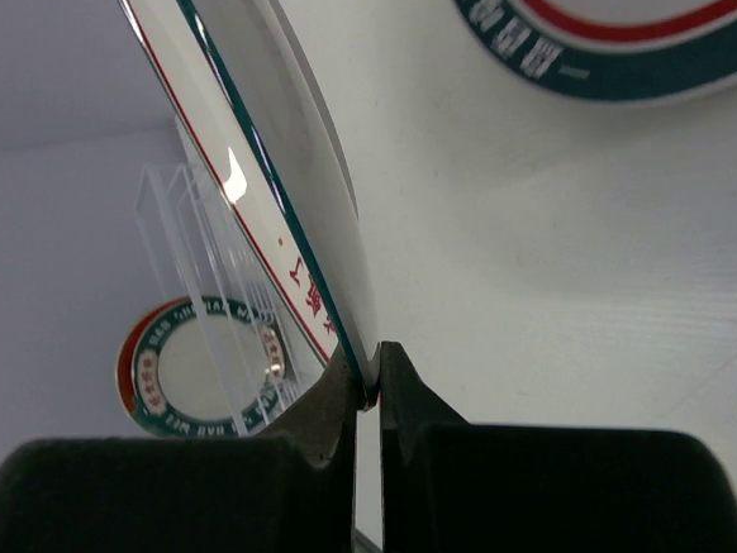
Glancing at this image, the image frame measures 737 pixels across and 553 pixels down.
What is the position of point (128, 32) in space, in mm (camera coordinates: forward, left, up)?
(570, 277, 282)

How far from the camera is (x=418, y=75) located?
298 millimetres

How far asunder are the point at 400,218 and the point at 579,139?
161 mm

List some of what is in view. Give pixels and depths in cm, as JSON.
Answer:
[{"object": "red-and-teal-rimmed plate", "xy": [608, 37], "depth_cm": 18.1}]

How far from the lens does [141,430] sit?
0.875 m

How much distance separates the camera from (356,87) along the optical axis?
14.18 inches

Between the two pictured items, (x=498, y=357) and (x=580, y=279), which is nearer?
(x=580, y=279)

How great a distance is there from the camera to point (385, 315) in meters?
0.426

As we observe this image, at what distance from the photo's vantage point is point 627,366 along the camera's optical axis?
0.233 metres

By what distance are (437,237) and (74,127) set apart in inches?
28.54

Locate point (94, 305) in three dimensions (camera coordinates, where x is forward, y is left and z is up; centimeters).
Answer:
(85.5, 47.1, -5.0)

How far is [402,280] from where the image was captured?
0.386 m

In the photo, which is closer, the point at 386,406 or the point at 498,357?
the point at 386,406

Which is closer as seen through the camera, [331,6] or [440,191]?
[440,191]

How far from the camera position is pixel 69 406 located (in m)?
0.830

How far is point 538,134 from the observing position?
0.777ft

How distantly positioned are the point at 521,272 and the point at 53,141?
2.792 feet

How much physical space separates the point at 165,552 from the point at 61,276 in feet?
3.114
